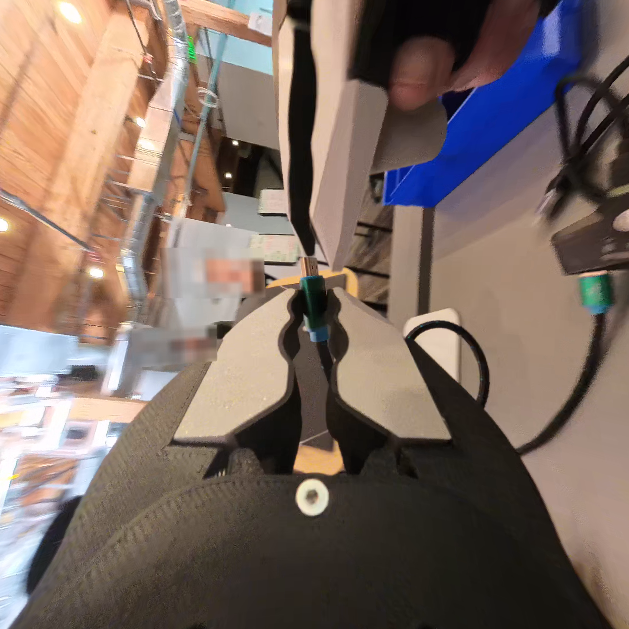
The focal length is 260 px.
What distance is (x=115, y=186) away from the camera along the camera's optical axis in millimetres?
3591

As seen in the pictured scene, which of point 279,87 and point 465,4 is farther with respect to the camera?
point 279,87

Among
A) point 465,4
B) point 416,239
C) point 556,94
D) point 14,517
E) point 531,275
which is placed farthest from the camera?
point 14,517

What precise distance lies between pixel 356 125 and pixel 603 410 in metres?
0.302

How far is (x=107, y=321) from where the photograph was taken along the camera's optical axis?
3654 mm

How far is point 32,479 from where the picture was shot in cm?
270.1

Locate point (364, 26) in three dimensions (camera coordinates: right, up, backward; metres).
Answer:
(0.013, 0.077, -0.071)

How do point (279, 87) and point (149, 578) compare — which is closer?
point (149, 578)

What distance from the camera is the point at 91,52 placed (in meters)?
2.924

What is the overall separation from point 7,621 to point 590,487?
12.173 ft

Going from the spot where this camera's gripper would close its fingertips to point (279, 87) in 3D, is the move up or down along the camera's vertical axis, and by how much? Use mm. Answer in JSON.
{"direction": "up", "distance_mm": 101}

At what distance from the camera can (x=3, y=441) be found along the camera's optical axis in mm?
2081

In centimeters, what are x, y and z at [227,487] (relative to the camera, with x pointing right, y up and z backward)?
(-1.7, -3.3, -5.0)

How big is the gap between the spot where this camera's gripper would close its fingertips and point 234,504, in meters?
0.106

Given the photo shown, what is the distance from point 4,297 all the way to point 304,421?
3461 millimetres

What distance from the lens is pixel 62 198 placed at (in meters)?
2.678

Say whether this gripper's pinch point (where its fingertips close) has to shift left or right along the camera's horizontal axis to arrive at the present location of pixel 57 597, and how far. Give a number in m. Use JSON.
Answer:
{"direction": "left", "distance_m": 0.040}

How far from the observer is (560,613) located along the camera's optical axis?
0.124 ft

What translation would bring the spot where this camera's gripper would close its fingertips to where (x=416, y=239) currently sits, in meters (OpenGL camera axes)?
(0.226, 0.156, -0.441)

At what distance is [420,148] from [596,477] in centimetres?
30.2

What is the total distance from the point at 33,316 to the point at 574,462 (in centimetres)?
361.3

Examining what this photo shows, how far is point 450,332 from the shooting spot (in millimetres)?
424

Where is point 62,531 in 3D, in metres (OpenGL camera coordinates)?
(-1.240, -1.069, -1.300)

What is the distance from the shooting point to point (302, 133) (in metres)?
0.125

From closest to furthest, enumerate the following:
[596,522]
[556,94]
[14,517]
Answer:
[596,522] < [556,94] < [14,517]

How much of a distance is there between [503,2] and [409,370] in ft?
0.448

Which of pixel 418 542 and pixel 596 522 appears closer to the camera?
pixel 418 542
